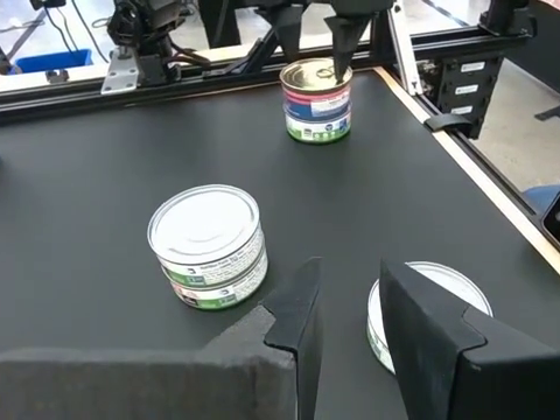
To grasp the silvery pull-tab tin at (317,99), what opening width is needed, in m? Number only.
0.080
How far does the silvery pull-tab tin at (317,99) lie from the point of view of this shot, in m? Number only.
0.434
